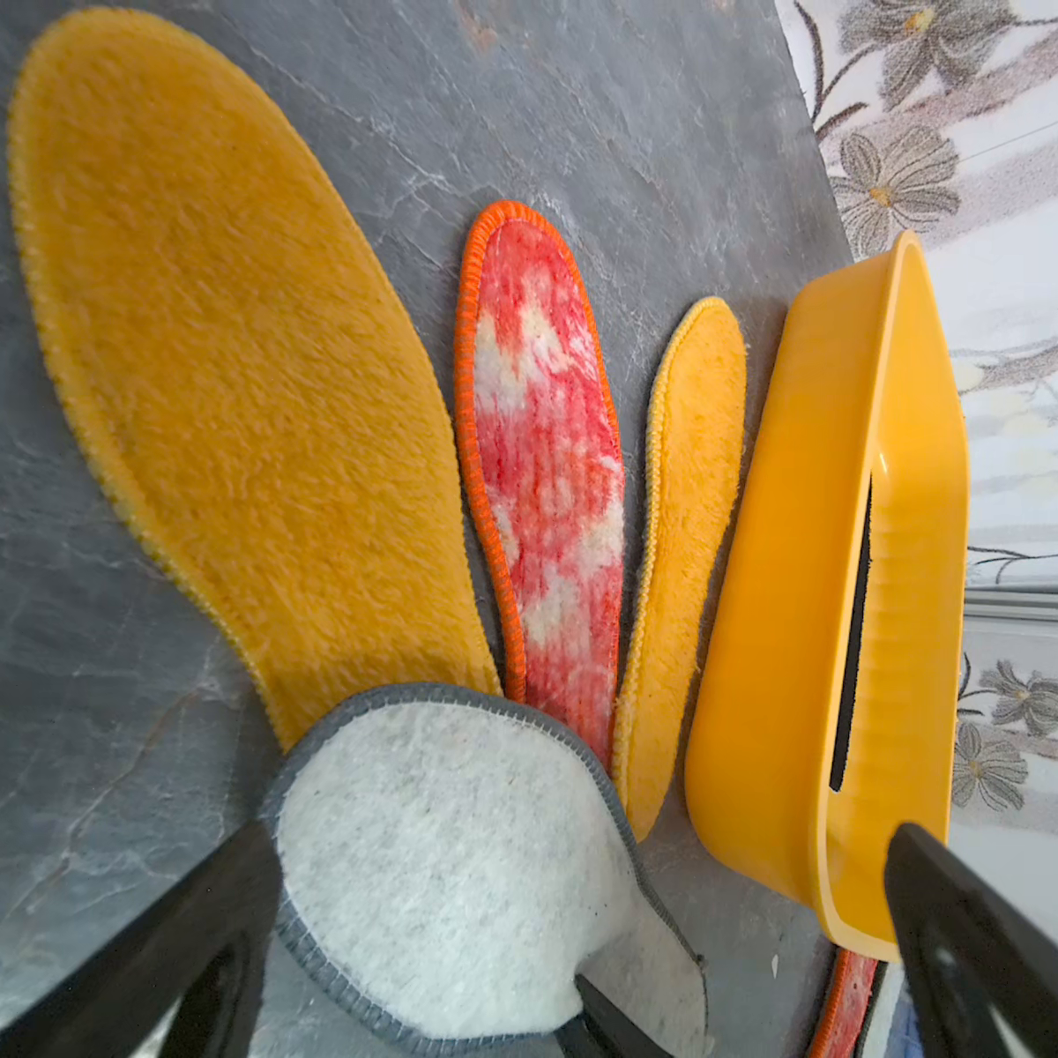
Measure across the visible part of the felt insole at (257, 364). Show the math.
Physical size ≈ 7.6 cm
Edge pixels: (83, 449), (396, 297)
Size in the image = sqrt((396 - 83)^2 + (449 - 297)^2) = 348 px
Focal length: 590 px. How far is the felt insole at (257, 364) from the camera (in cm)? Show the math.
Depth = focal length * physical size / size in the image = 590 * 7.6 / 348 = 12.9 cm
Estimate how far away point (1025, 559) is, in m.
0.772
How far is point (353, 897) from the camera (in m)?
0.133
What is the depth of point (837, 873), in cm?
38.0
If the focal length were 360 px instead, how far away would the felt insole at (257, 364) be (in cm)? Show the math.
Depth = focal length * physical size / size in the image = 360 * 7.6 / 348 = 7.9 cm
